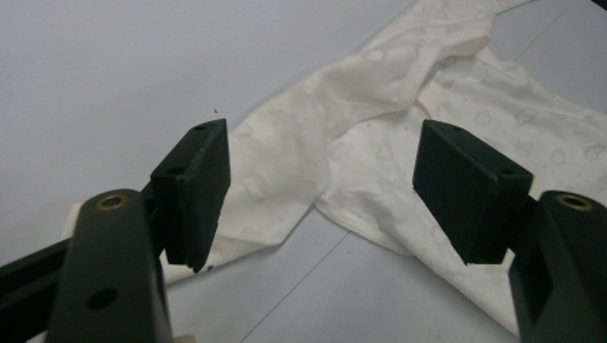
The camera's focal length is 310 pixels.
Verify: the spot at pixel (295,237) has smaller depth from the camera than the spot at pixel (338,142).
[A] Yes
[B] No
[A]

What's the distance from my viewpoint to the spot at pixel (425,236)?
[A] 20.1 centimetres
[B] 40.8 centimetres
[A]

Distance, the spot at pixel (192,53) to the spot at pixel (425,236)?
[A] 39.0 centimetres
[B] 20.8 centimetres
[B]

